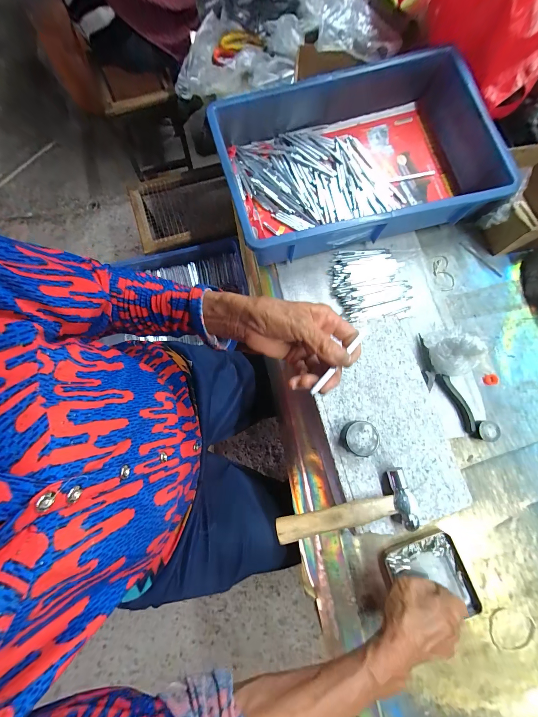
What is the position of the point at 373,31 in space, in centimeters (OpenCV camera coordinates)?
(18.2, -57.3, 45.0)

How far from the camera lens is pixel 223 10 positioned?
0.78m

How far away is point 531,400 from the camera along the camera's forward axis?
40.4cm

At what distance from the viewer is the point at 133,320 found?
30.1 centimetres

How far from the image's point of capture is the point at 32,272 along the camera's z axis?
0.21 m

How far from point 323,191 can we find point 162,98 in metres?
0.96

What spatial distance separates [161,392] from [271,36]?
3.015 ft

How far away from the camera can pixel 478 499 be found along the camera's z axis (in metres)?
0.37

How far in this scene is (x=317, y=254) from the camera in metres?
0.45

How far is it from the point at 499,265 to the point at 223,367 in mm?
535

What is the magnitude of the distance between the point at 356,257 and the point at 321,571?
0.48 m

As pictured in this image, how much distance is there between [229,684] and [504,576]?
1.221 feet

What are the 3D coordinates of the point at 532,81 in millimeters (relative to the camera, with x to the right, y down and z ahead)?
(444, -468, 433)

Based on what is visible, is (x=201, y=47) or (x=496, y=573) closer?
(x=496, y=573)

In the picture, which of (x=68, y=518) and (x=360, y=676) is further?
(x=360, y=676)

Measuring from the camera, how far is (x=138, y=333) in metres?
0.35

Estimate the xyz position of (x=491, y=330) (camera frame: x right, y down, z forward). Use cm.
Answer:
(37.2, -4.7, 43.0)

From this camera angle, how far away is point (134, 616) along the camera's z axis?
0.77 meters

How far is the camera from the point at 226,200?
43.78 inches

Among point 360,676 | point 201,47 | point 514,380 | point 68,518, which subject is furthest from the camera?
point 201,47

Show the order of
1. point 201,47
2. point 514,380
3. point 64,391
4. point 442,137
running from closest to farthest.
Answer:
1. point 64,391
2. point 514,380
3. point 442,137
4. point 201,47

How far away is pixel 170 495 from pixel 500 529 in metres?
0.45

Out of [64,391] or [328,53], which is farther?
[328,53]
